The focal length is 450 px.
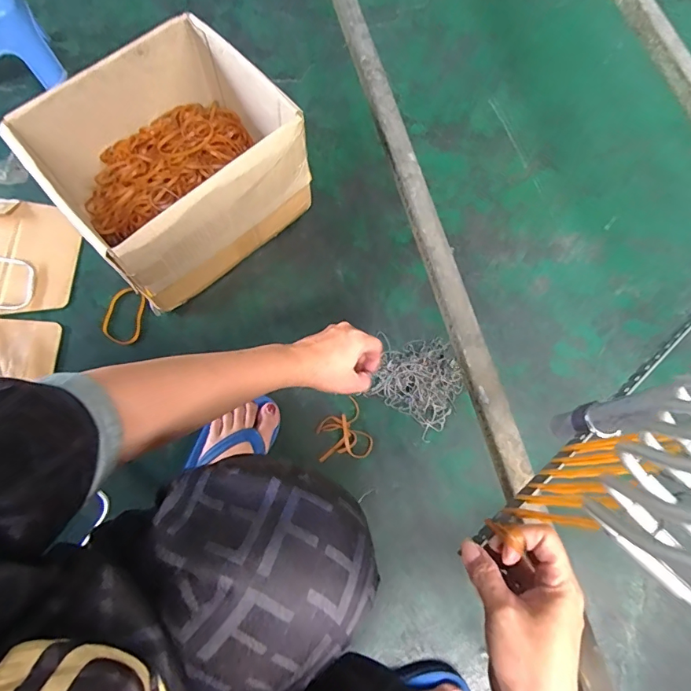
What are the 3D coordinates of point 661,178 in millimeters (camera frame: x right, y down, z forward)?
(573, -303, 832)

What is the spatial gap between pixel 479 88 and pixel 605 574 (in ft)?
2.819

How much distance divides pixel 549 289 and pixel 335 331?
43.5cm

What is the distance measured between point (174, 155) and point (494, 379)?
1.839 feet

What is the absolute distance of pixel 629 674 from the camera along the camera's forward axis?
0.581m

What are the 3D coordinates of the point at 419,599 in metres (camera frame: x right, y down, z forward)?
(0.096, 0.333, 0.590)

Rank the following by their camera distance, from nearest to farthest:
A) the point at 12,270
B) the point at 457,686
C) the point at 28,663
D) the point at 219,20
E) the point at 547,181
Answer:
the point at 28,663
the point at 457,686
the point at 12,270
the point at 547,181
the point at 219,20

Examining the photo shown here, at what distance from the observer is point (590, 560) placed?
2.050ft

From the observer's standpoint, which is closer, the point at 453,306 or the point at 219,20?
the point at 453,306

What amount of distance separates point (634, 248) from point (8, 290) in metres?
1.040

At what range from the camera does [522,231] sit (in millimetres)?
776

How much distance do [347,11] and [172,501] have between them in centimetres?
77.7

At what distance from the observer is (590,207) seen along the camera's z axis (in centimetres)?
79.8

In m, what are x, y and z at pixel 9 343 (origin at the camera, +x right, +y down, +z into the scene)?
(-0.526, -0.002, 0.680)

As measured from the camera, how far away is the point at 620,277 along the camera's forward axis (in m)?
0.759

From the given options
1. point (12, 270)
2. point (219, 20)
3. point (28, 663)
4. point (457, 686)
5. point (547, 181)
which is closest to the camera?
point (28, 663)

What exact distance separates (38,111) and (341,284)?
483 millimetres

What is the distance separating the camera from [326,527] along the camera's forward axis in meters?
0.245

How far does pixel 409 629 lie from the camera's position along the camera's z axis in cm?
58.3

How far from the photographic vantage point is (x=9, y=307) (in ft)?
2.251

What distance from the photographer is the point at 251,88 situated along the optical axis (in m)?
0.631

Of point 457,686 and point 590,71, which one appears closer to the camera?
point 457,686

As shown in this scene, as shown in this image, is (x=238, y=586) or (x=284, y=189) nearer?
(x=238, y=586)
